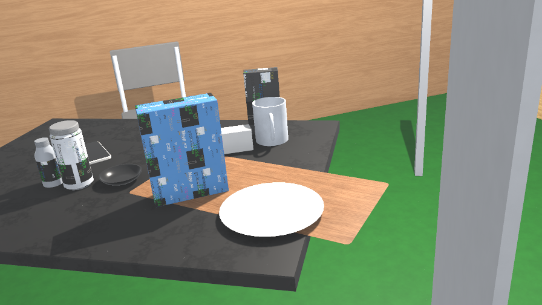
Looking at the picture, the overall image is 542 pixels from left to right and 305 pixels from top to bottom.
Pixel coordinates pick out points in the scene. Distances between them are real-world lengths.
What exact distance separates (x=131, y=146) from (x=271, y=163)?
433 millimetres

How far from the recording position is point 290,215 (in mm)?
938

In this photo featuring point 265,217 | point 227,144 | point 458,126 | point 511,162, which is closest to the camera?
point 511,162

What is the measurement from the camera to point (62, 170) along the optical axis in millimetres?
1096

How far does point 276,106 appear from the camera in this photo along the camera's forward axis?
1.230 m

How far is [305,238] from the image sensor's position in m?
0.870

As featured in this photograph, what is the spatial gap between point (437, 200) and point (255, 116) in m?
1.745

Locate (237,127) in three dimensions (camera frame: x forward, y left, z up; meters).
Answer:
(1.250, 0.087, 0.064)

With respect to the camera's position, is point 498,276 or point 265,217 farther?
point 265,217

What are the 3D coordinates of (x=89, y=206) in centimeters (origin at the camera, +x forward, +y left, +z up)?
(104.1, 39.3, -11.7)

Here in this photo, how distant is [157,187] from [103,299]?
1361 millimetres

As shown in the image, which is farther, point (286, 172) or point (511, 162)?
point (286, 172)

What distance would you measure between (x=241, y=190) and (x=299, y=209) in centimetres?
14.2

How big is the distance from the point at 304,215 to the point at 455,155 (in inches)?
16.68

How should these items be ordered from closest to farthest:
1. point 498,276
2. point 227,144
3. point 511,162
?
point 511,162 → point 498,276 → point 227,144

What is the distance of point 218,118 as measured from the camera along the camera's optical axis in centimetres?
98.7

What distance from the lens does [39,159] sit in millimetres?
1114

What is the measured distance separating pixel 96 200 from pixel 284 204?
42.3 centimetres

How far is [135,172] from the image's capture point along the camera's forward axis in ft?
3.819

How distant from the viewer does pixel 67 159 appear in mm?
1082

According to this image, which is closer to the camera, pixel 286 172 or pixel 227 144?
pixel 286 172

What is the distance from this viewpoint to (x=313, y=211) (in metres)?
0.930

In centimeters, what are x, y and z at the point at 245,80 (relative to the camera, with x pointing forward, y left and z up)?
(128.9, 6.7, 19.2)
